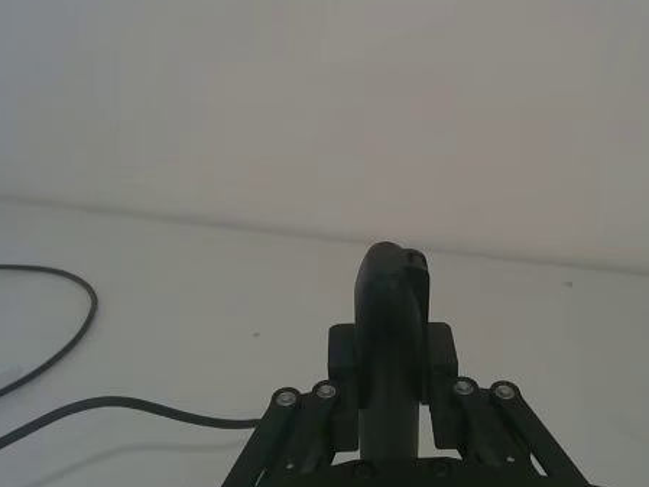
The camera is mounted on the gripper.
From where the picture was taken, the spot at [45, 398] is about 13.9 inches away.
The spot at [13, 198] sits 23.3 inches from the camera.
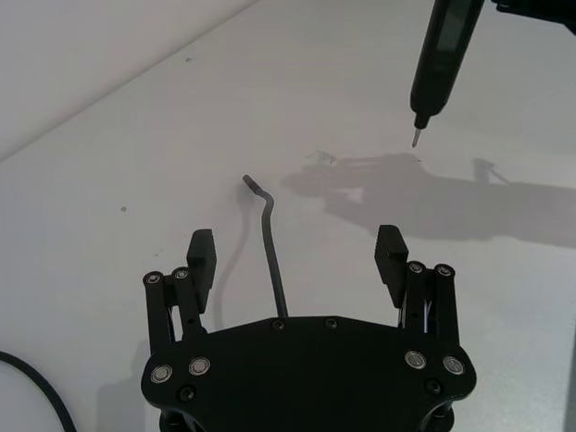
From where the picture was taken, the spot at [546, 412] is about 7.6 inches away.
The spot at [564, 92] sits 16.3 inches from the camera.
